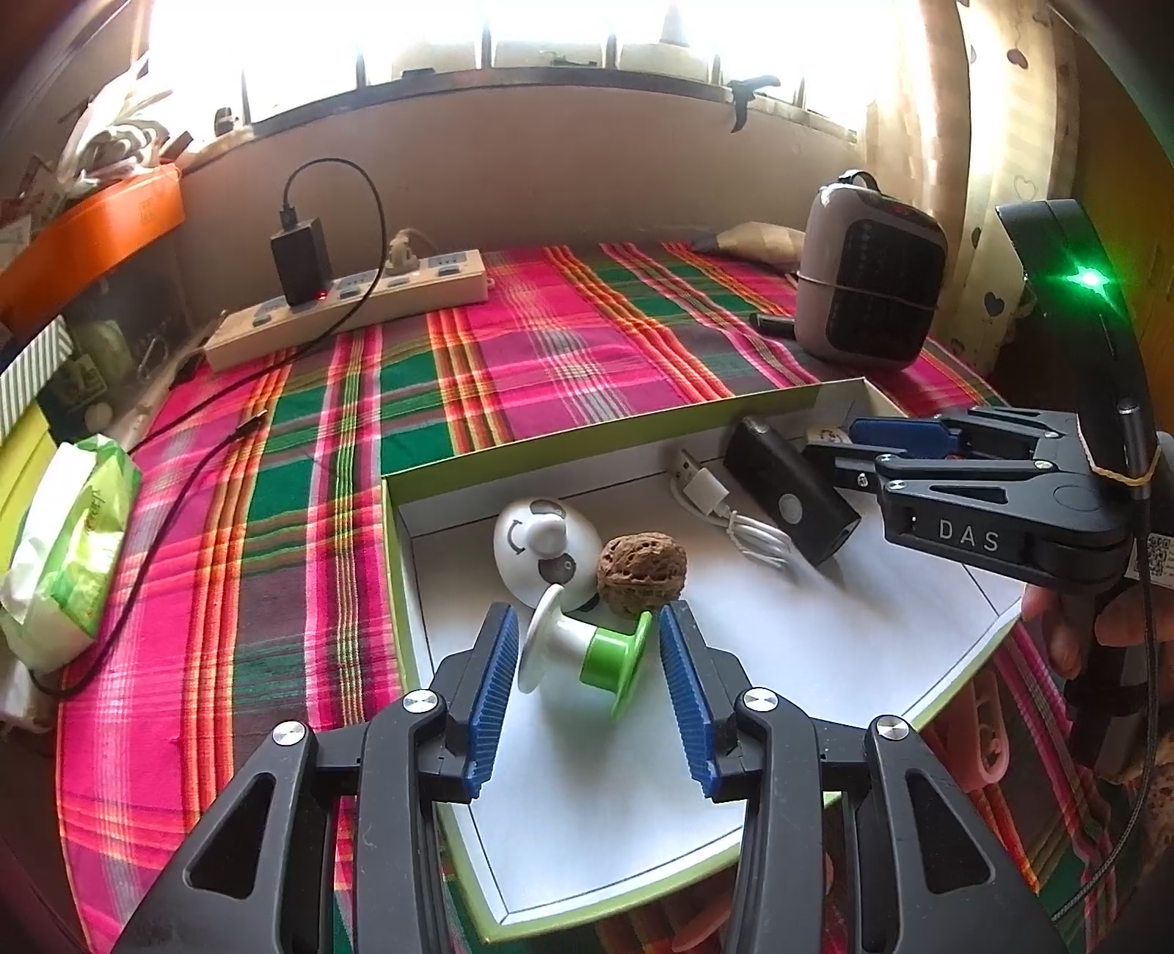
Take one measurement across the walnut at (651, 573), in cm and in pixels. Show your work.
Physical size ≈ 3.0 cm
Edge pixels: (596, 581), (687, 568)
Size in the image = √((687 - 596)² + (581 - 568)²) = 92 px
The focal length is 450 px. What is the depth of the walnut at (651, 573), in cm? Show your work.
Depth = focal length · physical size / size in the image = 450 · 3.0 / 92 = 14.7 cm
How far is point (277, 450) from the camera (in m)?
0.209
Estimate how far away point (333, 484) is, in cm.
19.2
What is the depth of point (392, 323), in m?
0.307
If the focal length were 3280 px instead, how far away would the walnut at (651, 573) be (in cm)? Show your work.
Depth = focal length · physical size / size in the image = 3280 · 3.0 / 92 = 107.0 cm
